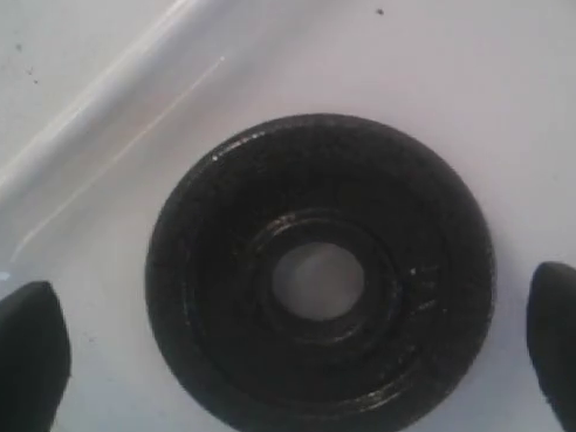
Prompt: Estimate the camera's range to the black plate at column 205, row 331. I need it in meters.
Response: 0.151

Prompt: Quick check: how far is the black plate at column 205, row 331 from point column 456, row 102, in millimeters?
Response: 90

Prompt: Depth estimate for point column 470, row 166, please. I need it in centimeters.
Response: 15.7

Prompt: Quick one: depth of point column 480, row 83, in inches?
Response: 6.1

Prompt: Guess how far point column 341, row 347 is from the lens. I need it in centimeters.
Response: 15.1

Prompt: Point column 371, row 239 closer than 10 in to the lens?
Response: Yes

